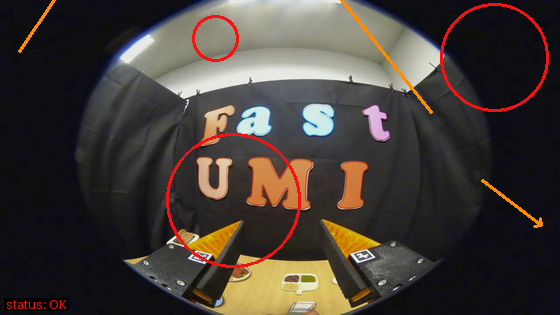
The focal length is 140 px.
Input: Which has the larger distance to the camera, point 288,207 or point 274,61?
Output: Point 274,61
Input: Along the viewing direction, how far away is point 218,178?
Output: 32.3 in
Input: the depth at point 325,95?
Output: 31.9 in
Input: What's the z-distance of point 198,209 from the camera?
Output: 33.2 in
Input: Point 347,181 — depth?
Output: 28.1 in
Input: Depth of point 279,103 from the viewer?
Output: 32.9 in
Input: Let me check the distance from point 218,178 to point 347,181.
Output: 29.7 in
